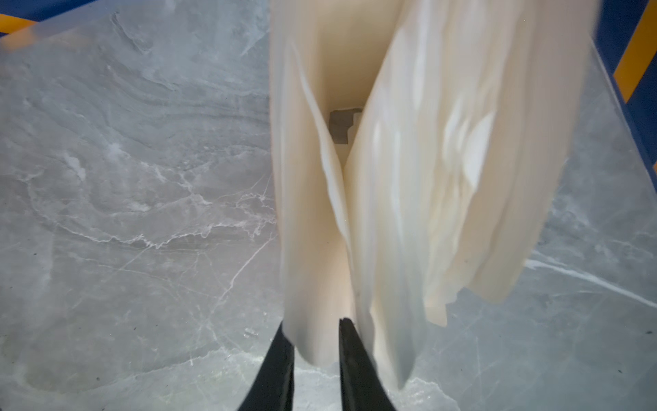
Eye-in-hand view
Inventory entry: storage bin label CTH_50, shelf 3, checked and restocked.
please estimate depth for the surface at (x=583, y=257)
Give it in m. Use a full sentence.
The distance from the camera to the surface at (x=583, y=257) is 0.156m.
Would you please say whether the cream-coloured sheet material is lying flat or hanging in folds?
It is hanging in loose folds.
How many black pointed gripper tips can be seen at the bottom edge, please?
Two tips
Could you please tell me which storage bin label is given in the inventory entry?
CTH_50
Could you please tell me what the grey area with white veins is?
It is a flat surface with a marble-like pattern.
